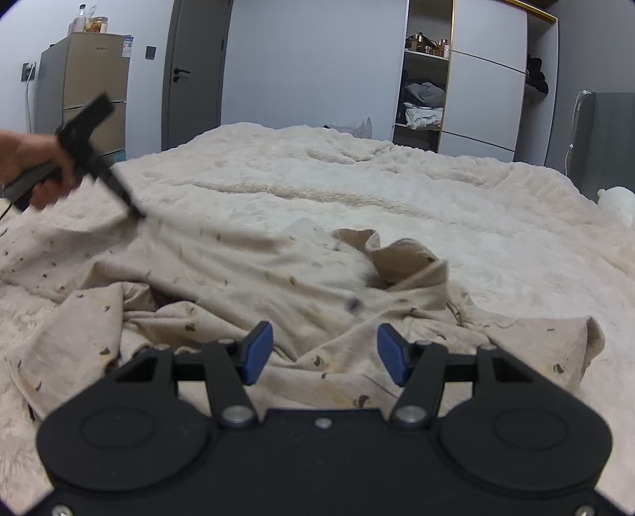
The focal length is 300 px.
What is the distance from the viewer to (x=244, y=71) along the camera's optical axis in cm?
216.8

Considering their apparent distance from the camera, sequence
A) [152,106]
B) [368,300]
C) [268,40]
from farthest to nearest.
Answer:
1. [268,40]
2. [152,106]
3. [368,300]

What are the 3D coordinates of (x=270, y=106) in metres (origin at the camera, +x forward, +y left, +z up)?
(2.259, 0.475, 1.298)

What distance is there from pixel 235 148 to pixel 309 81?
1.59 meters

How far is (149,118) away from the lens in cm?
162.0

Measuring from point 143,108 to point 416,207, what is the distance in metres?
1.93

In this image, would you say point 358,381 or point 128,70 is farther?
point 128,70

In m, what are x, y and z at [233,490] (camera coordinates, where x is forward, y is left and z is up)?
(0.035, 0.015, -0.038)

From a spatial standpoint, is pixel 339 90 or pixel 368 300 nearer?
pixel 368 300

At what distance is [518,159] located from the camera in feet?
5.81

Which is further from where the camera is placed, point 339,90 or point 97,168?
point 339,90

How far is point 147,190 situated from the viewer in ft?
1.82

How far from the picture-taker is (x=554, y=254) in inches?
18.37

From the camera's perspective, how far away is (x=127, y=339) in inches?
6.37

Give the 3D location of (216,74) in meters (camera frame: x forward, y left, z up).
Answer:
(2.153, 0.979, 1.657)

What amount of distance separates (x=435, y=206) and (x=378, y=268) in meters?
0.45

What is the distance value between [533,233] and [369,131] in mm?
1790

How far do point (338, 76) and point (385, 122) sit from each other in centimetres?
52.9

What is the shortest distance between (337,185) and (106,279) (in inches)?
21.37

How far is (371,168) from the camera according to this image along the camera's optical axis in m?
1.01

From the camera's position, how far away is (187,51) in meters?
1.68

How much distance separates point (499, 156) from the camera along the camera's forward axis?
66.43 inches

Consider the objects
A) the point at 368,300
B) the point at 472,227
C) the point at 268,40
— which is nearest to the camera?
the point at 368,300
